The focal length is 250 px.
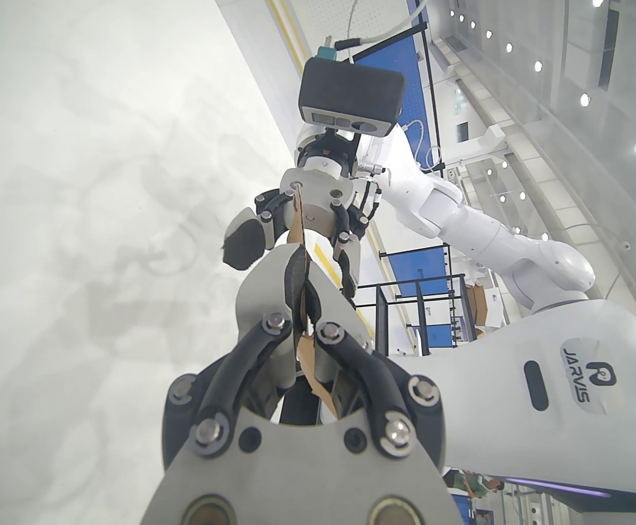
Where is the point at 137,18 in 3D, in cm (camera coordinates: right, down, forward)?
(-22.3, -30.4, 27.1)

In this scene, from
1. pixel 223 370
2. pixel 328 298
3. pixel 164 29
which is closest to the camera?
pixel 223 370

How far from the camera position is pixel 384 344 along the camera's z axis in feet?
6.671

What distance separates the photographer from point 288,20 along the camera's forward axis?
2234mm

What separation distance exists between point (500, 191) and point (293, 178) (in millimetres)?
6474

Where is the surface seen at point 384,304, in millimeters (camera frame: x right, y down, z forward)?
(584, 372, 2196)

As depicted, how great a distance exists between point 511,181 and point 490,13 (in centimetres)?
346.1

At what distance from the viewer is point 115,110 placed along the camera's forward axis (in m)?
0.241

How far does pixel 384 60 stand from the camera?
2.336 m

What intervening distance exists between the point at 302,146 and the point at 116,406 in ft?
1.036

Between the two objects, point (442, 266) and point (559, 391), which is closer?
point (559, 391)

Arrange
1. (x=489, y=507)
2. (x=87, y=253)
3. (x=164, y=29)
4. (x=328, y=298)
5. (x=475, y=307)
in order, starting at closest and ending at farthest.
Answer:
(x=328, y=298), (x=87, y=253), (x=164, y=29), (x=475, y=307), (x=489, y=507)

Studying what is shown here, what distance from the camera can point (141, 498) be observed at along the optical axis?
205 mm

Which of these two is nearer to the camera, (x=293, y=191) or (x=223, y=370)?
(x=223, y=370)

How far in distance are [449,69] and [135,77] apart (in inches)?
298.23

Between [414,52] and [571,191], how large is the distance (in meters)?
3.919

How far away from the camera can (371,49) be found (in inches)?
89.83

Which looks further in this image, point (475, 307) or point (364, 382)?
point (475, 307)

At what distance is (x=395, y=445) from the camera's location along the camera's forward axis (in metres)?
0.056

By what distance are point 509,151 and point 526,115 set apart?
0.685 metres

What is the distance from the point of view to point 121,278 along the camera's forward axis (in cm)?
22.8

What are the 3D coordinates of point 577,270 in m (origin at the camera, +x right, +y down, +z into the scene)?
(0.481, 0.015, 0.445)

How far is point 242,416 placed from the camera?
0.204 feet
